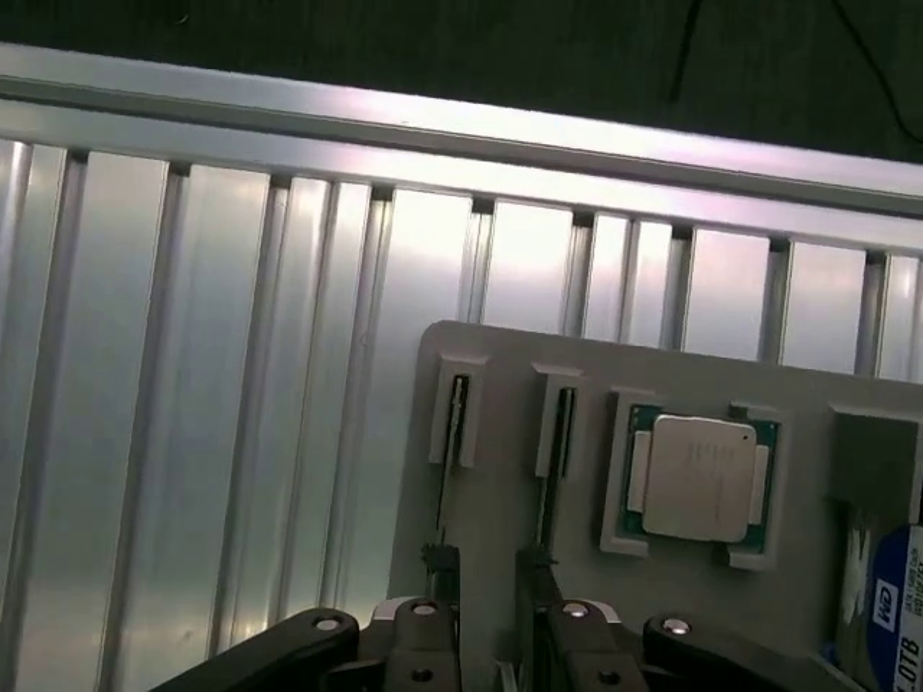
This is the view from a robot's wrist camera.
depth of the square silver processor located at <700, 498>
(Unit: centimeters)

Depth: 20.0 centimeters.

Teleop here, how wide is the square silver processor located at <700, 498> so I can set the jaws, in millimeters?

Approximately 44 millimeters.

